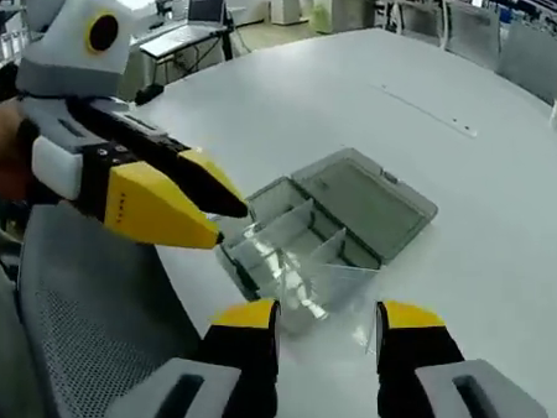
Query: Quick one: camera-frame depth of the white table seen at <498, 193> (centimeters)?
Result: 31.6 centimeters
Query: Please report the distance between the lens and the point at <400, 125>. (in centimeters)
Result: 45.0 centimeters
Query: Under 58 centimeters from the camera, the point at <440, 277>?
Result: yes
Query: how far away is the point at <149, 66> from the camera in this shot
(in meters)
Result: 1.805 meters
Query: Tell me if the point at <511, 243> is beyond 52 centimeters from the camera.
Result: no
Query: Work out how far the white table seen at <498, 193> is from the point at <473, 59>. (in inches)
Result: 59.3 inches
